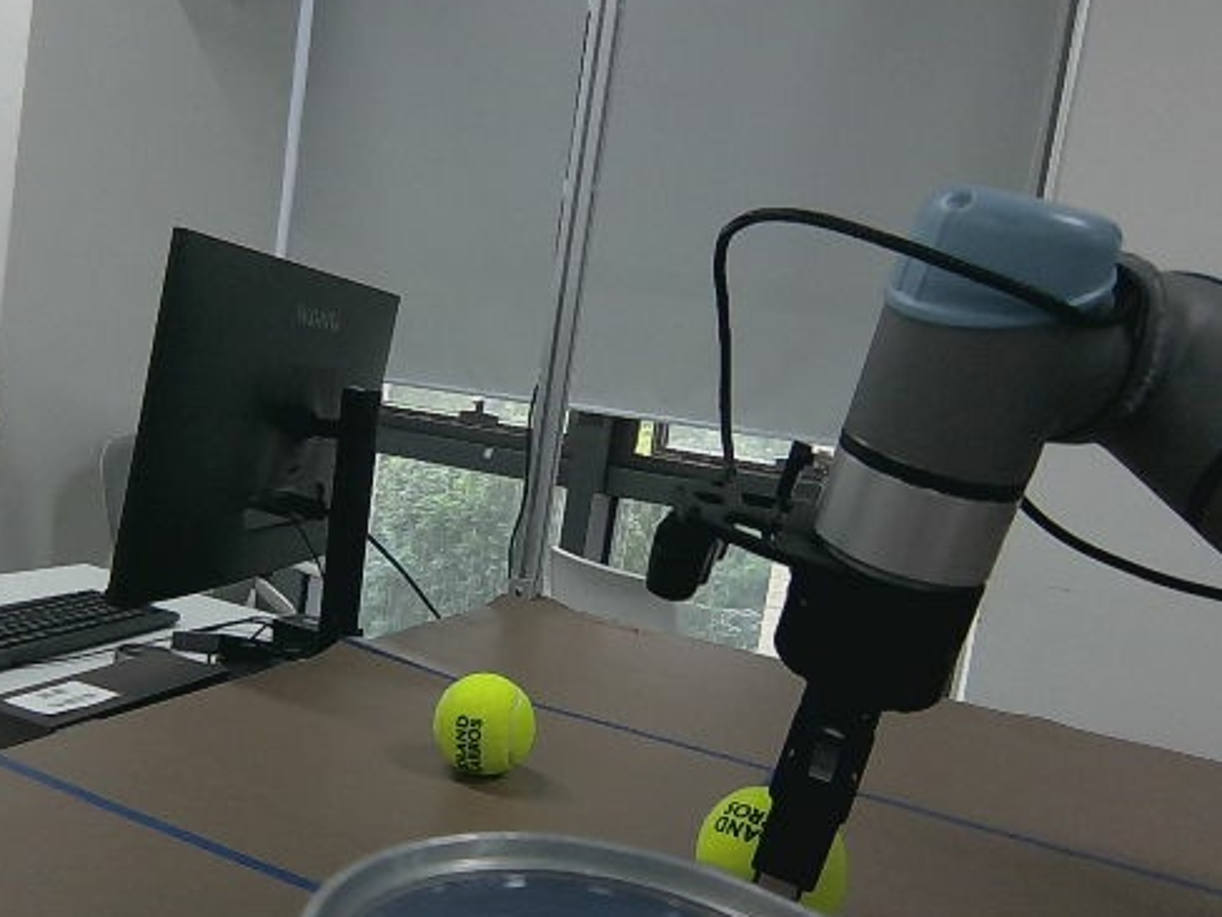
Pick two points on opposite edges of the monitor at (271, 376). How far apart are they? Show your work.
Real span ≈ 30.9 cm
Opposite edges: (235, 580), (292, 264)
Apparent span = √((292 − 235)² + (580 − 264)²) = 321 px
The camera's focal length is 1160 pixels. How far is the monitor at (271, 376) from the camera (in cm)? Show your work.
Depth = focal length × real span / apparent span = 1160 × 30.9 / 321 = 111.7 cm
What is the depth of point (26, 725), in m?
0.864
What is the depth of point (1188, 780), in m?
1.013
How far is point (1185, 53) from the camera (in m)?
2.127
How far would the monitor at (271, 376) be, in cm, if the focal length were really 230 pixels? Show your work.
Depth = focal length × real span / apparent span = 230 × 30.9 / 321 = 22.1 cm
